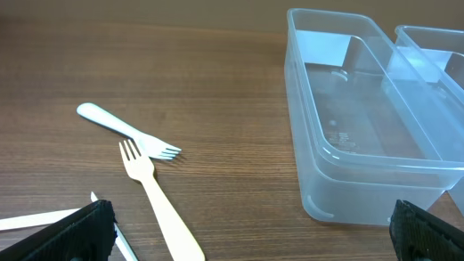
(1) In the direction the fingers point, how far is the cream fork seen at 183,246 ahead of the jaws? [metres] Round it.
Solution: Approximately 0.10 m.
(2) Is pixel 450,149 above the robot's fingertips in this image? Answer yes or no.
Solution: Yes.
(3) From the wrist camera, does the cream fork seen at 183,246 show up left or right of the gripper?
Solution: It's left for the cream fork seen at 183,246.
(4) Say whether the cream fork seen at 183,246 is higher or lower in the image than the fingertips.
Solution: The cream fork seen at 183,246 is lower in the image.
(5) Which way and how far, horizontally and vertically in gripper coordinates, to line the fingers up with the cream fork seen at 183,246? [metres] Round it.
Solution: The sideways and vertical offset from the gripper's axis to the cream fork seen at 183,246 is 0.06 m left and 0.13 m down.
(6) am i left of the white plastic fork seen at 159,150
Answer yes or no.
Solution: No.
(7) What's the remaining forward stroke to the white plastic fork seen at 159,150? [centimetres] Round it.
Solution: Estimated 20 cm.
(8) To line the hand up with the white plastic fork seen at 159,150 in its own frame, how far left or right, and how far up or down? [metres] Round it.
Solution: Move the gripper 0.10 m left and 0.11 m down.
